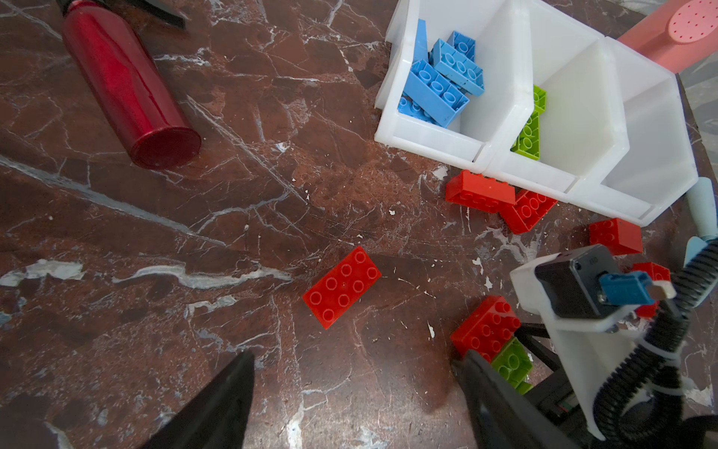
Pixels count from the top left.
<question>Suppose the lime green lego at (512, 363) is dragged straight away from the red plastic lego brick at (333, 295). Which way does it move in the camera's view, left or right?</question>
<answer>Right</answer>
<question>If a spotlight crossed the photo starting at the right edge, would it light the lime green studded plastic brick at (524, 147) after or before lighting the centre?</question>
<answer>Before</answer>
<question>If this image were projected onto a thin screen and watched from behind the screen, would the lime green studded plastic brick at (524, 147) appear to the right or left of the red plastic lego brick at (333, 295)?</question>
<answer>Left</answer>
